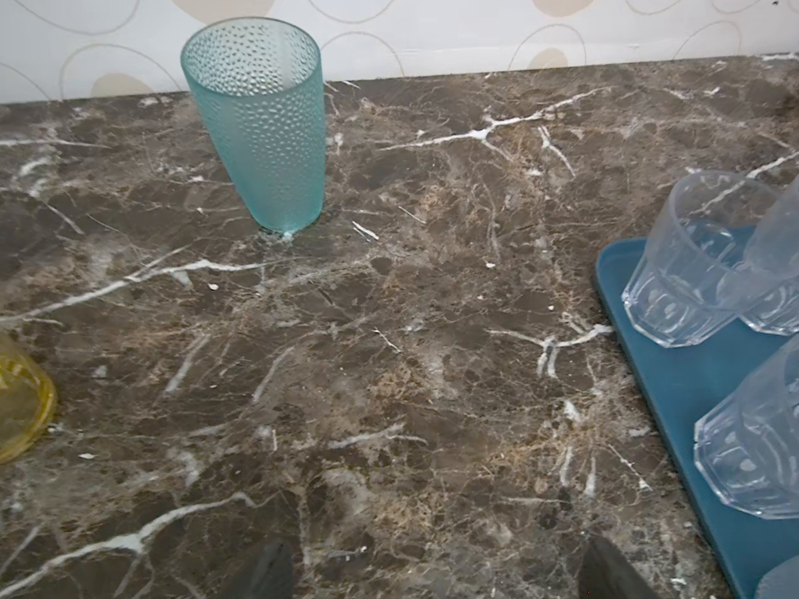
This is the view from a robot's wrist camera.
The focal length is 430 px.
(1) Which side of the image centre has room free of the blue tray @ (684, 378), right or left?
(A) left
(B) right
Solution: (A) left
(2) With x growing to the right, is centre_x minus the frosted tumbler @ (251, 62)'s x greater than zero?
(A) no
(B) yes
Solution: (B) yes
